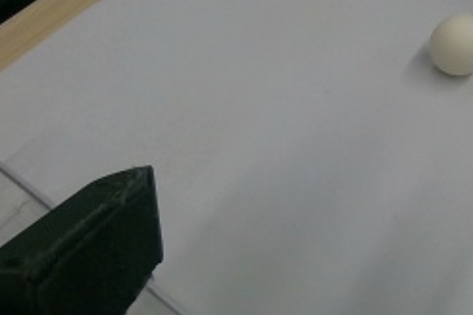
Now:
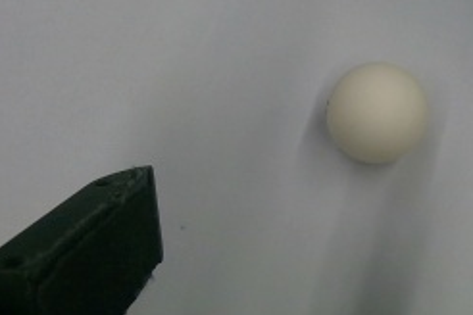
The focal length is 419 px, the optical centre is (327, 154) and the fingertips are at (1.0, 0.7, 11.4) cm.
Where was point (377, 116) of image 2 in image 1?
[461, 37]
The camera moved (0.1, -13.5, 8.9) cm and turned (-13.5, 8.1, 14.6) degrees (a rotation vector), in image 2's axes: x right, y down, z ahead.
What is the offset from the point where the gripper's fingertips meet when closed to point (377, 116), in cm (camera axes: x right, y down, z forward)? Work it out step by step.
Match in image 1: (461, 37)
Lens distortion: small
With the camera's turn undone = (461, 37) rotated by (13.5, -8.1, -14.6) degrees = (360, -99)
Parallax in y = -99 - 116 = -215 px
Pixels from centre = -99 - 154 = -253 px
Depth = (focal length · move down - pixels from centre · move ahead) / parallax = (419 · (-13.5) - (-253) · 8.9) / (-215) = (-5656.5 - (-2251.7)) / (-215) = -3404.8 / (-215) = 15.8 cm
Right of the camera = (x - centre x) · depth / focal length = (377 - 327) · 15.8 / 419 = 1.9 cm
Down from the camera = (y - centre y) · depth / focal length = (116 - 154) · 15.8 / 419 = -1.4 cm
From the fingertips = (right, down, depth) - fingertips = (1.9, -1.4, 15.8) - (1.0, 0.7, 11.4) = (0.9, -2.1, 4.4) cm
Between the fingers? no
